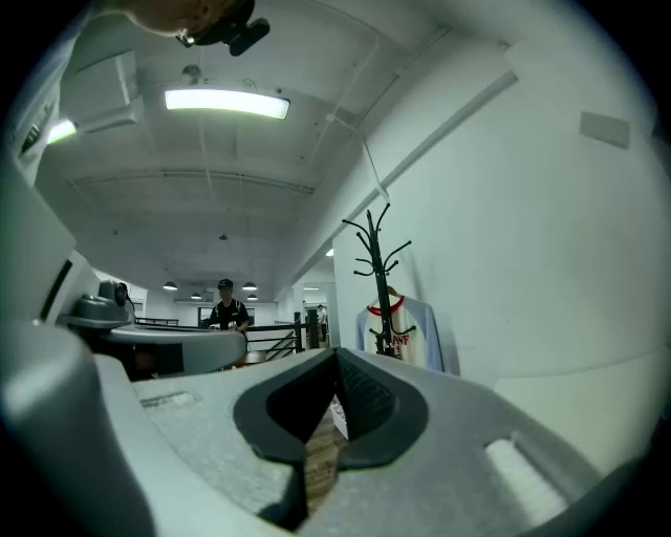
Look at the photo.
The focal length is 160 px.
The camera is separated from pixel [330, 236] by 2.1m.
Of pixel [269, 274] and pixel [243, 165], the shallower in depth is pixel [243, 165].
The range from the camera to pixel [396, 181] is 1.2m.
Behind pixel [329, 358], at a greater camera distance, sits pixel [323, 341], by 5.2m.
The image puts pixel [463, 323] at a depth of 0.7m.
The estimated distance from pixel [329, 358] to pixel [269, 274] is 6.3m.
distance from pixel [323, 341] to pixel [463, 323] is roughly 5.3m
